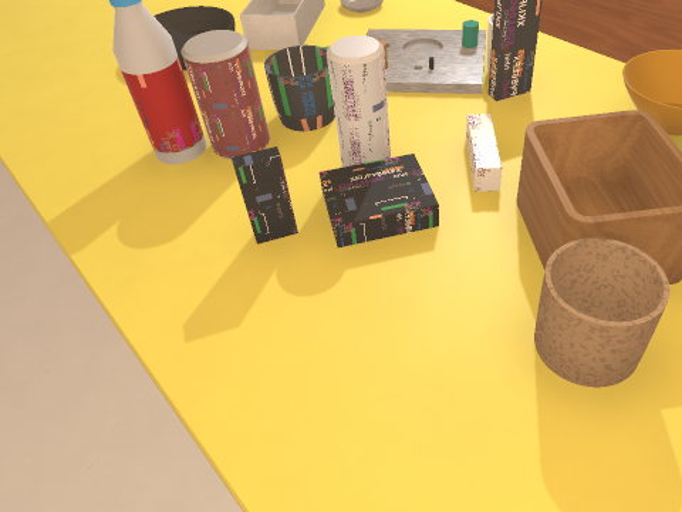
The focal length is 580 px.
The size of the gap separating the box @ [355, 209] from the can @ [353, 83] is 6 mm.
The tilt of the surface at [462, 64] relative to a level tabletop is 0°.
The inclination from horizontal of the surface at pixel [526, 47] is 90°.
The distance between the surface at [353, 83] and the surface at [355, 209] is 115 mm.
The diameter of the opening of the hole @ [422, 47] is 54 mm.
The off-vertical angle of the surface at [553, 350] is 2°.
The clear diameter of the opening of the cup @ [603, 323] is 74 mm.
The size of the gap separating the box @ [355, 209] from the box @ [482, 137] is 49 mm.
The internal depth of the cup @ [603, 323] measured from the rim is 66 mm.
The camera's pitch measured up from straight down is 45°.
